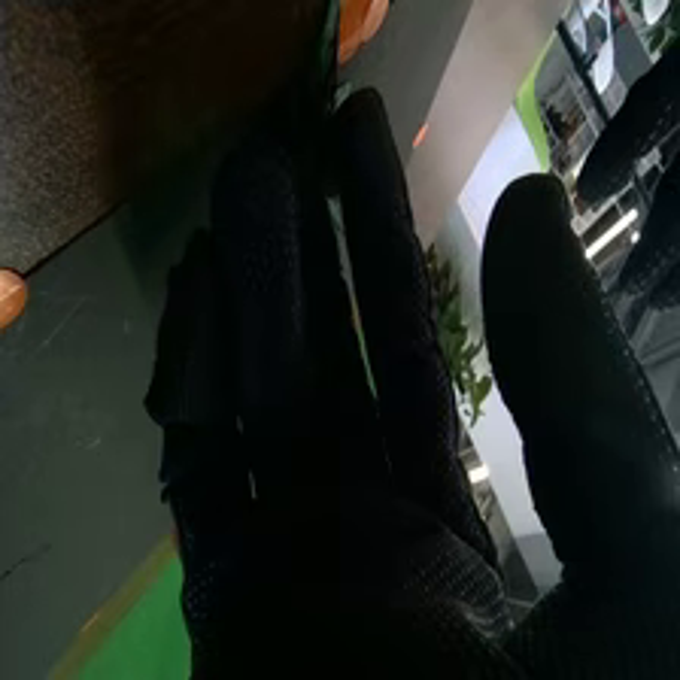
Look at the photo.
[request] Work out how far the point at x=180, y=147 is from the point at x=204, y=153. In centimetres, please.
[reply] 0.9 centimetres
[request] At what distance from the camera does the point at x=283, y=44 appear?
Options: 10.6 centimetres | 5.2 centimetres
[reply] 10.6 centimetres
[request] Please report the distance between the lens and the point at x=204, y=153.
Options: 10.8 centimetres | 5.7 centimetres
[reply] 10.8 centimetres
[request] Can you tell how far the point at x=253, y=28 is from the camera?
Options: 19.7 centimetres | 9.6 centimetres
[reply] 9.6 centimetres
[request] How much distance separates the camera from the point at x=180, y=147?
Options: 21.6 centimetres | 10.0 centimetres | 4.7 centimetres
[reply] 10.0 centimetres
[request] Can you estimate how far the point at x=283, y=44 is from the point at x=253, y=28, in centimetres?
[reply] 1.3 centimetres
